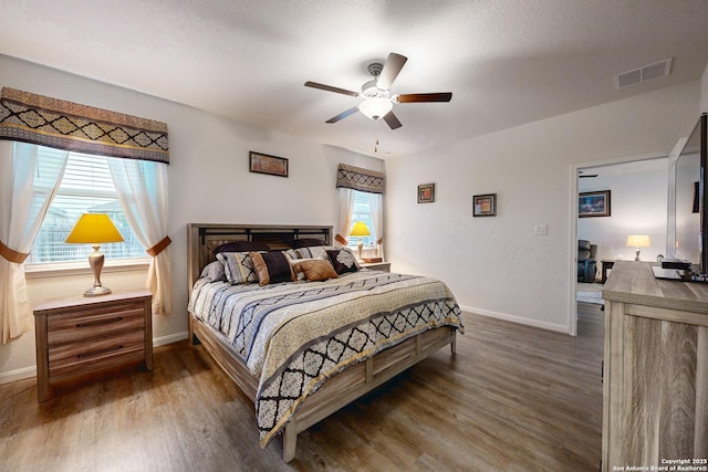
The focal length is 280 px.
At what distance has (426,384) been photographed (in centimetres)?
230

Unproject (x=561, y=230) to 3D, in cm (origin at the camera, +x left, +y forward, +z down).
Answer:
(-255, 343, -7)

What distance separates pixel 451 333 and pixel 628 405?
5.87 feet

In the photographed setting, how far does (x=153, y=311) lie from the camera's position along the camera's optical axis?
2.93 metres

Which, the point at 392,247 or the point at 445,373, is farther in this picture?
the point at 392,247

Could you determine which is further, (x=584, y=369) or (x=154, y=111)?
(x=154, y=111)

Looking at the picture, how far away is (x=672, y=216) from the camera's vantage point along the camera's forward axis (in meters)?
2.70

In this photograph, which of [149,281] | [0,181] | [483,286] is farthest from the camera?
[483,286]

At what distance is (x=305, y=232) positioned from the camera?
414cm

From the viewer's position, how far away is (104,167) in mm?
2703

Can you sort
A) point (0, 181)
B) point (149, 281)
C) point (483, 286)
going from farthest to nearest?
1. point (483, 286)
2. point (149, 281)
3. point (0, 181)

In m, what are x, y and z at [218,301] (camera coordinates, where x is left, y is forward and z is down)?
(1.12, 2.30, 0.54)

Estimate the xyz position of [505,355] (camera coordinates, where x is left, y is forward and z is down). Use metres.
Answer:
(-1.51, 2.79, 1.20)

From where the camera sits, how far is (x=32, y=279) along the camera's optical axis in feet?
7.77

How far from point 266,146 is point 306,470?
3.56 m

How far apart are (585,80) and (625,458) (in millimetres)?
2943

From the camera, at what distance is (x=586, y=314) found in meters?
4.04

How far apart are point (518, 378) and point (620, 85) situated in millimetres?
2902

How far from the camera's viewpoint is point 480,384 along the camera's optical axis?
7.48 ft

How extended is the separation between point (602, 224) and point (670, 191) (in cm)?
456

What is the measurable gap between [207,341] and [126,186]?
1.73 metres

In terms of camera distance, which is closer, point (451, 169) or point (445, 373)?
point (445, 373)

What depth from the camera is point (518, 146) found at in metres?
3.75
